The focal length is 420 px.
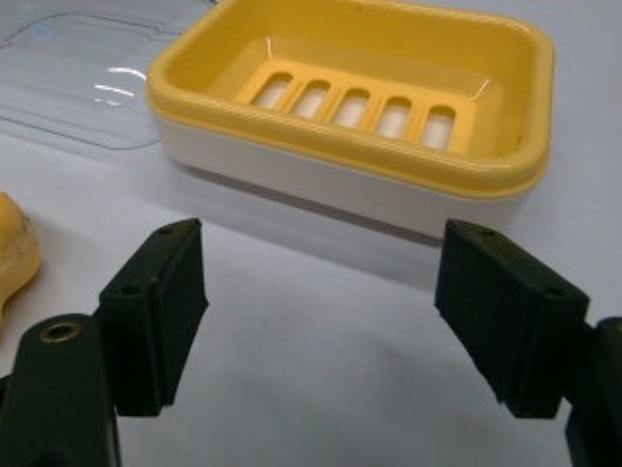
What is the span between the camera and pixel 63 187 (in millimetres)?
155

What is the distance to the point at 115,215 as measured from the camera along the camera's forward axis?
0.147 meters

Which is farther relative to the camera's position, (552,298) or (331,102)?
(331,102)

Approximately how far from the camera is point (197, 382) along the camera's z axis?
11.2cm

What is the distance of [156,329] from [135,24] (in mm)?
227

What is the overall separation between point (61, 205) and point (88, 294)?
0.142ft

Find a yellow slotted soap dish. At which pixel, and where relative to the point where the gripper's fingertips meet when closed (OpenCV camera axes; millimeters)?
(360, 96), offset (19, -65, 68)

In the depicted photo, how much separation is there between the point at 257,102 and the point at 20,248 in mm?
105

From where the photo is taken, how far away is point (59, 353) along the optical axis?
2.21 inches

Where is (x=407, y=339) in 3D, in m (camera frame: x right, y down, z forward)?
(0.027, 0.030, 0.121)

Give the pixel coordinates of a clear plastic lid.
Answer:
(49, 67)

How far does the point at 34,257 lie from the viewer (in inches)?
4.88

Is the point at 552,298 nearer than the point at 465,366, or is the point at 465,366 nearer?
the point at 552,298

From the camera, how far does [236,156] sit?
5.39 inches

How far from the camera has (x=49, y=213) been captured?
0.483ft

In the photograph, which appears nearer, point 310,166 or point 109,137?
point 310,166

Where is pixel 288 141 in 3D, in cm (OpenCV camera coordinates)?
(-0.7, -2.7, 12.5)

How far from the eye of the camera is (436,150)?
116 mm

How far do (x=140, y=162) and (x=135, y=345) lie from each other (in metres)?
0.116
